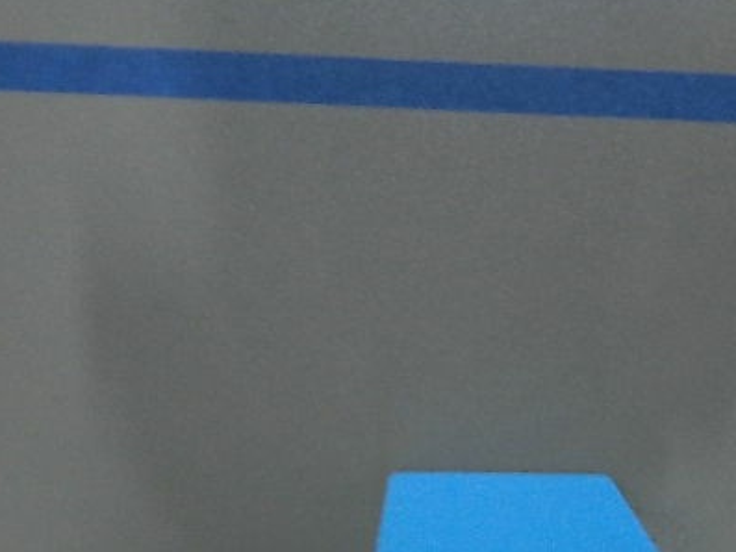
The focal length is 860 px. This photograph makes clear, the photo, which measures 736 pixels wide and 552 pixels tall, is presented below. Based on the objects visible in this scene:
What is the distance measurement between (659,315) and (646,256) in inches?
0.52

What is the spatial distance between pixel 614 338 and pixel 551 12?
71 mm

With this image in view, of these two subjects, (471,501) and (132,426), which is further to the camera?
(132,426)

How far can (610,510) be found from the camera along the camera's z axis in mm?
153

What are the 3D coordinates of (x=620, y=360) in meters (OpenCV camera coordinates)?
(0.055, 0.018, 0.182)

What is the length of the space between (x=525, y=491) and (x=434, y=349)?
37 mm

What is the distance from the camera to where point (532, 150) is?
18.0 centimetres

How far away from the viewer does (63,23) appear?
185mm

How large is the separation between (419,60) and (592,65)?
37 millimetres

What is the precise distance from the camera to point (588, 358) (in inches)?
7.19

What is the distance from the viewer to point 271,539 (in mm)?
190

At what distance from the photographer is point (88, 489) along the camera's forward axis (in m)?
0.191

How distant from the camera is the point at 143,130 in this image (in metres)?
0.185

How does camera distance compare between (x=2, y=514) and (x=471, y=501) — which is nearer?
(x=471, y=501)

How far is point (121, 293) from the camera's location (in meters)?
0.188

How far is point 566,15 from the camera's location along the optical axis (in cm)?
17.8

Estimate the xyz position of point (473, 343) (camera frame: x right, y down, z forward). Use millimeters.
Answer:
(23, 15, 184)

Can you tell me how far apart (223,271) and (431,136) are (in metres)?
0.053

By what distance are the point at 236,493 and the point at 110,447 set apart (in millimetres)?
29

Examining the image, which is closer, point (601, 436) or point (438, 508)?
point (438, 508)

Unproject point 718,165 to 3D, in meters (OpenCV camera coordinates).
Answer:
(0.075, -0.024, 0.178)
